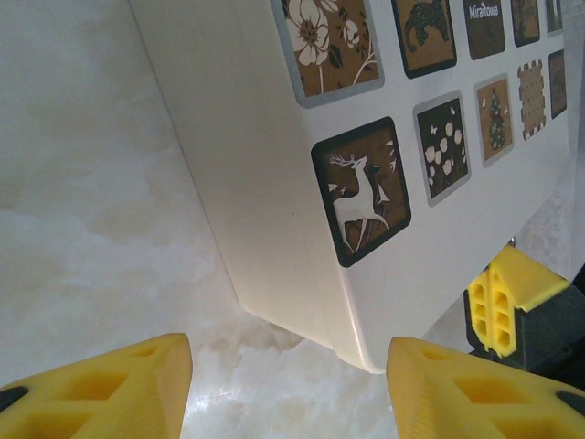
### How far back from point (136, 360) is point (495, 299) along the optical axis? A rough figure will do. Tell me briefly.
How much farther point (495, 299) is than point (136, 360) from the camera: 14 centimetres.

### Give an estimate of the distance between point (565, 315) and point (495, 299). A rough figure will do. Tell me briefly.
Point (565, 315) and point (495, 299) are 3 centimetres apart.

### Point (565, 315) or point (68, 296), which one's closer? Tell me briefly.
Depth-wise, of point (68, 296) and point (565, 315), the nearer is point (68, 296).

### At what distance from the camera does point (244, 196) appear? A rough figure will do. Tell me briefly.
The estimated depth of point (244, 196) from the camera is 13 centimetres.

